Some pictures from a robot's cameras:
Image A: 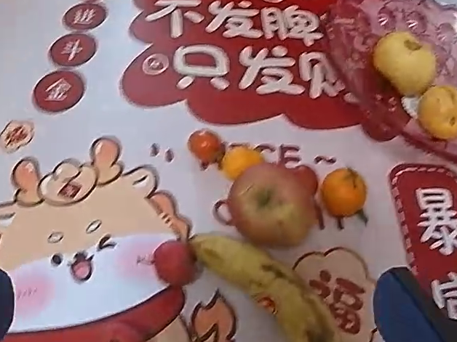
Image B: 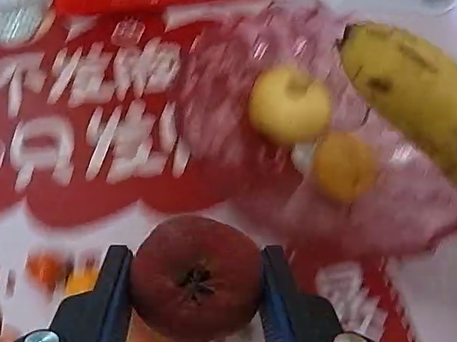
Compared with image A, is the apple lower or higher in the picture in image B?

Higher

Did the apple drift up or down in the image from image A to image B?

Up

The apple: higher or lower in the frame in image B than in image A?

Higher

